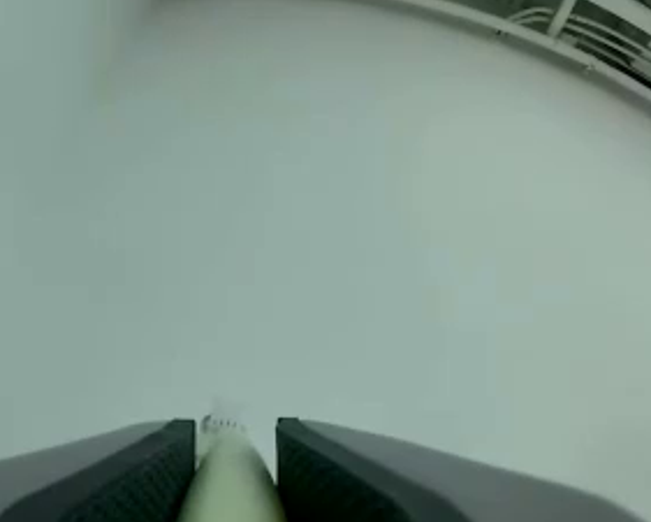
Operator: From the camera, how far is the point at [170, 216] (metres)?
Robot: 0.764 m
Operator: Using depth, how far is the point at [123, 40] from the point at [538, 353] (metres)?
Robot: 1.494 m
Operator: camera to the point at [123, 40] distance pls
(in metres)
Robot: 0.901 m
Operator: Let me know whether the point at [473, 103] is farther from the camera than 2 m.
Robot: No
Operator: Is the point at [441, 251] in excess of 2 m from the lens?
Robot: No
